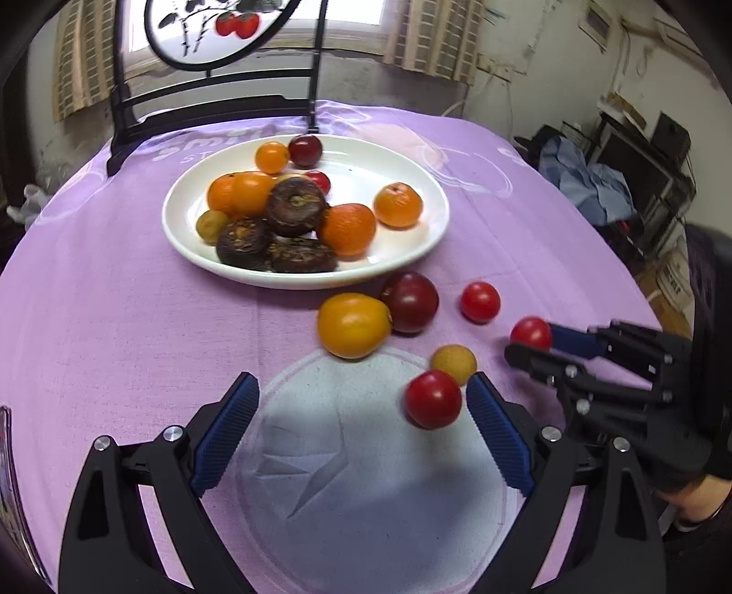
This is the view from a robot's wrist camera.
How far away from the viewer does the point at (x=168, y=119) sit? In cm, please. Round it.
approximately 32 centimeters
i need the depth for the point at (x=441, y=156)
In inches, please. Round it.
approximately 14 inches
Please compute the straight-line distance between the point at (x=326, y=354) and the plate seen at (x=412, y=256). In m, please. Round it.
approximately 0.08 meters
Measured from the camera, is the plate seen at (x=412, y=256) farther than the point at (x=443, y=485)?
yes
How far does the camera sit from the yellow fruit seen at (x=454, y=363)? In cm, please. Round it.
approximately 15 centimeters
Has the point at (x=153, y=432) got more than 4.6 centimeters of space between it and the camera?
yes
